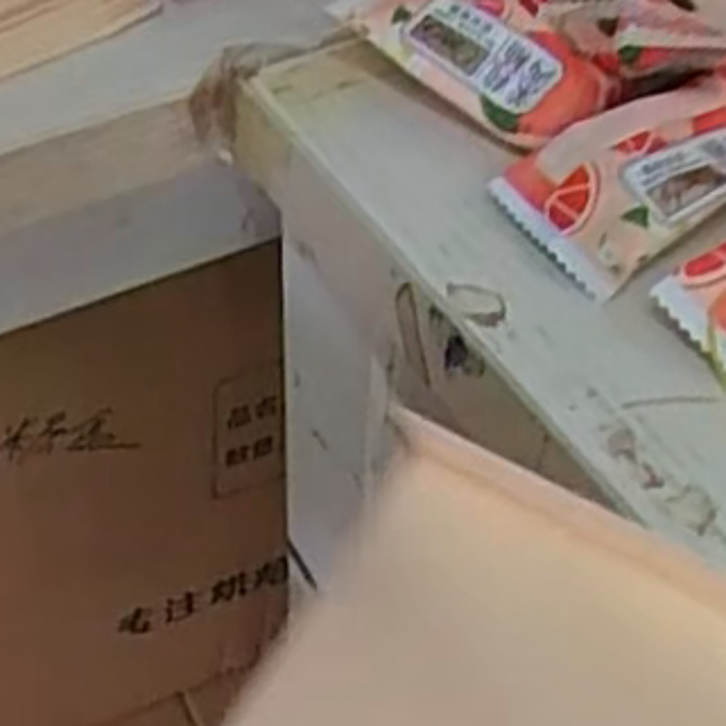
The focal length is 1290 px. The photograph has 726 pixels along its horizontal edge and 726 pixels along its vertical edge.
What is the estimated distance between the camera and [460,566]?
178mm

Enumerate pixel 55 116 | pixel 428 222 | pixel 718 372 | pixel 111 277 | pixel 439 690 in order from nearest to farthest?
pixel 439 690 → pixel 718 372 → pixel 428 222 → pixel 55 116 → pixel 111 277

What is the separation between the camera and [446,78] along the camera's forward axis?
31.3 cm

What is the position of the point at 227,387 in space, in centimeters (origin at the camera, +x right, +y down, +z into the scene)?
(-5.9, 1.1, 55.9)

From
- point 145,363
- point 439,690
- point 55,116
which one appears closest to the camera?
point 439,690

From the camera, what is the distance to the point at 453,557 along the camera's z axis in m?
0.179

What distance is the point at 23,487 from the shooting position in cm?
53.9

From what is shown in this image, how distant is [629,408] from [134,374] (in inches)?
11.73

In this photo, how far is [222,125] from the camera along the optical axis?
0.341m

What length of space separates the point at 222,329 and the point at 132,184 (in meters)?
0.192

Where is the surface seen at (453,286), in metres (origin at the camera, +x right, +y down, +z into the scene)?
(0.019, -0.016, 0.283)

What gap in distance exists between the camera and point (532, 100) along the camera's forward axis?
1.026 ft

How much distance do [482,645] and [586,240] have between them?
0.130 meters

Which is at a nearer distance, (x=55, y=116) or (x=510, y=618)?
(x=510, y=618)

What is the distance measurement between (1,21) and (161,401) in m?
0.233

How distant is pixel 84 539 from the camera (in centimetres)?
57.6

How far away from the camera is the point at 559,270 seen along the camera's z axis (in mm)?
284

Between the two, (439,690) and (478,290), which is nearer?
(439,690)

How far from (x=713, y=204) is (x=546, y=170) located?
3.6 cm

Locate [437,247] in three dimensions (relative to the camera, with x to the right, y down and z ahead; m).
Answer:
(0.016, -0.025, 0.293)

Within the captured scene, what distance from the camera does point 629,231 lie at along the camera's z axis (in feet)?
0.929

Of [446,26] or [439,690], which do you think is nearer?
[439,690]

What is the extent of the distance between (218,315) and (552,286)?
26.0 cm
